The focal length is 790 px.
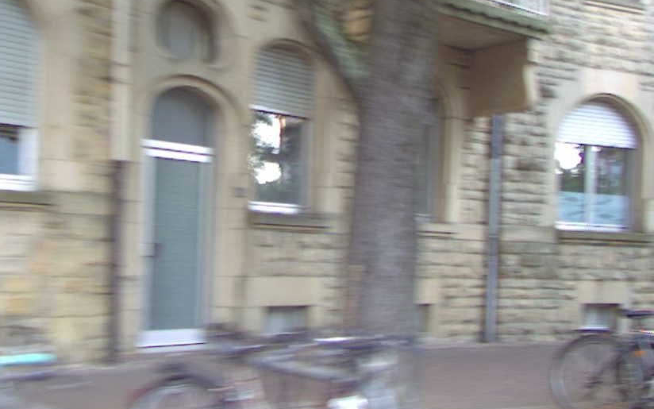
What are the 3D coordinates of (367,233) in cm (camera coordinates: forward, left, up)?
(575, -26, -20)

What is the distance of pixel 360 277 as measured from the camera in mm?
5774

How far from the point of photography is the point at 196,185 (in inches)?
361

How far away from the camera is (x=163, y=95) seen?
873cm

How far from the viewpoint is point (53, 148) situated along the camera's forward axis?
738 centimetres

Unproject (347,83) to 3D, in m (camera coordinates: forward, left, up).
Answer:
(5.95, -0.12, 0.84)

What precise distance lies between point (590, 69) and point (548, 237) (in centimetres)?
257

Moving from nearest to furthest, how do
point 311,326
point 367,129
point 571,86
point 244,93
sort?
1. point 311,326
2. point 367,129
3. point 244,93
4. point 571,86

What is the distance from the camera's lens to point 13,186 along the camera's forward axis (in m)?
7.31

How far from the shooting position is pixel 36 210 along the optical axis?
7.15 m

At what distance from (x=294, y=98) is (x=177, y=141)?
74.8 inches

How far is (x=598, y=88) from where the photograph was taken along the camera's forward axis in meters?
13.3

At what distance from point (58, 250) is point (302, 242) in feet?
11.3

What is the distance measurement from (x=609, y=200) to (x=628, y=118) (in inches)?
51.4

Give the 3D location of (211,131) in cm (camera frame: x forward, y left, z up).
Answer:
(924, 136, 83)

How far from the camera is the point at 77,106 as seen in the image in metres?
7.56

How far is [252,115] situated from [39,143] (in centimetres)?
277

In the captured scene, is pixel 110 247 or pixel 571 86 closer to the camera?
pixel 110 247

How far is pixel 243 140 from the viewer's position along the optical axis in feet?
30.6

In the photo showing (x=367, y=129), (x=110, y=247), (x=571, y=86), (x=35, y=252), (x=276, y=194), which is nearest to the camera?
(x=367, y=129)

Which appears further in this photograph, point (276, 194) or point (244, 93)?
point (276, 194)

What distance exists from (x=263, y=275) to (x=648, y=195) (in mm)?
7296
